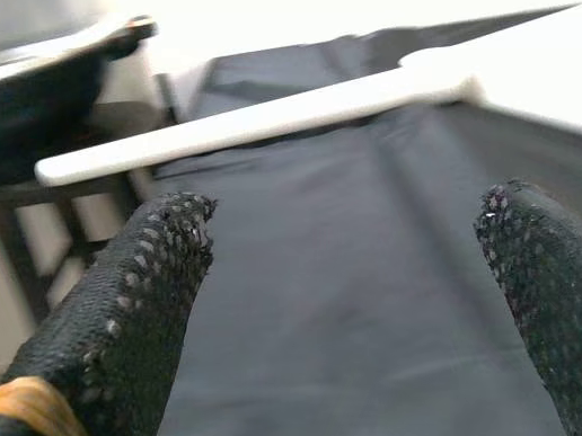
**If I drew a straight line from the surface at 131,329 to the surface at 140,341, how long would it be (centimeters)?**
roughly 0.3 centimeters

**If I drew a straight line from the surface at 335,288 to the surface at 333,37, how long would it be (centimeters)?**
roughly 58.8 centimeters

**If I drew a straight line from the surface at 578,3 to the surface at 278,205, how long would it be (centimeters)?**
roughly 67.3 centimeters

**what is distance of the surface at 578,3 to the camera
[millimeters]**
roughly 687 millimeters

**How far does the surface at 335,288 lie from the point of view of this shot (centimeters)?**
roughly 23.4 centimeters

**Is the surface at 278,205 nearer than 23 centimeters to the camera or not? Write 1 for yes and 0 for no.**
0

